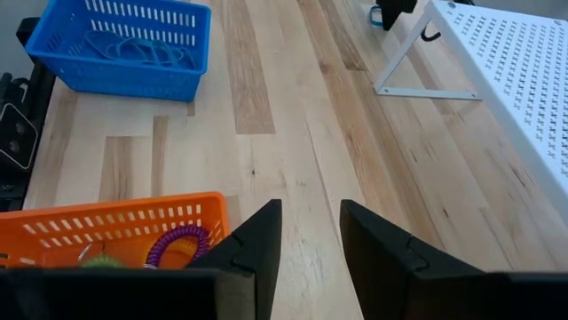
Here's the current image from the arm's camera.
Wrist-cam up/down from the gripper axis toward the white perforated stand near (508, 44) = up
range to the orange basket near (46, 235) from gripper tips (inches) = 8
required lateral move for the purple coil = left
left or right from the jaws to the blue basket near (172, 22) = left
